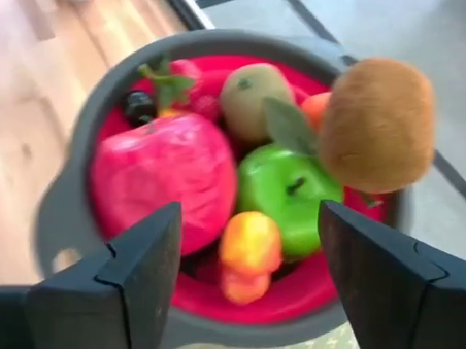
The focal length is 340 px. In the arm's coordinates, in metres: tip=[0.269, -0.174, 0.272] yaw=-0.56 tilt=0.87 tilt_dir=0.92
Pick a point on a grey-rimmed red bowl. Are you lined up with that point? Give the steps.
Grey-rimmed red bowl: at (84, 175)
Going straight down, the gripper lands at: (233, 266)
Error right in the picture ≈ -0.080 m
Error up in the picture ≈ 0.043 m
Picture right, in the arm's axes = (cos(yaw), sin(yaw)) = (cos(-0.56), sin(-0.56)) = (0.847, -0.531)
Picture up, in the arm's axes = (-sin(yaw), cos(yaw)) = (0.531, 0.847)
Move = error right × picture right + error up × picture up = -0.080 × (0.847, -0.531) + 0.043 × (0.531, 0.847) = (-0.045, 0.079) m
Target = tip + move = (0.269, -0.174) + (-0.045, 0.079) = (0.224, -0.095) m
Distance to move = √((-0.045)² + 0.079²) = 0.091 m
Lined up (within 0.02 m)? 0.091 ≥ 0.02, so no
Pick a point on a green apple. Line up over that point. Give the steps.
Green apple: at (288, 189)
Going straight down, the gripper lands at: (233, 266)
Error right in the picture ≈ 0.034 m
Error up in the picture ≈ 0.046 m
Picture right, in the arm's axes = (cos(yaw), sin(yaw)) = (cos(-0.56), sin(-0.56)) = (0.847, -0.531)
Picture up, in the arm's axes = (-sin(yaw), cos(yaw)) = (0.531, 0.847)
Move = error right × picture right + error up × picture up = 0.034 × (0.847, -0.531) + 0.046 × (0.531, 0.847) = (0.053, 0.021) m
Target = tip + move = (0.269, -0.174) + (0.053, 0.021) = (0.322, -0.153) m
Distance to move = √(0.053² + 0.021²) = 0.057 m
Lined up before the move (within 0.02 m)? 0.057 ≥ 0.02, so no
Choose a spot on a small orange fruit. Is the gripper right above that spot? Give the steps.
Small orange fruit: at (248, 248)
Going straight down, the gripper lands at: (233, 266)
Error right in the picture ≈ 0.007 m
Error up in the picture ≈ 0.007 m
Picture right, in the arm's axes = (cos(yaw), sin(yaw)) = (cos(-0.56), sin(-0.56)) = (0.847, -0.531)
Picture up, in the arm's axes = (-sin(yaw), cos(yaw)) = (0.531, 0.847)
Move = error right × picture right + error up × picture up = 0.007 × (0.847, -0.531) + 0.007 × (0.531, 0.847) = (0.010, 0.002) m
Target = tip + move = (0.269, -0.174) + (0.010, 0.002) = (0.279, -0.172) m
Distance to move = √(0.010² + 0.002²) = 0.010 m
Lined up (within 0.02 m)? 0.010 < 0.02, so yes
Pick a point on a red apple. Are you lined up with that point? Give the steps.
Red apple: at (164, 179)
Going straight down, the gripper lands at: (233, 266)
Error right in the picture ≈ -0.035 m
Error up in the picture ≈ 0.031 m
Picture right, in the arm's axes = (cos(yaw), sin(yaw)) = (cos(-0.56), sin(-0.56)) = (0.847, -0.531)
Picture up, in the arm's axes = (-sin(yaw), cos(yaw)) = (0.531, 0.847)
Move = error right × picture right + error up × picture up = -0.035 × (0.847, -0.531) + 0.031 × (0.531, 0.847) = (-0.013, 0.045) m
Target = tip + move = (0.269, -0.174) + (-0.013, 0.045) = (0.256, -0.129) m
Distance to move = √((-0.013)² + 0.045²) = 0.047 m
Lined up (within 0.02 m)? 0.047 ≥ 0.02, so no
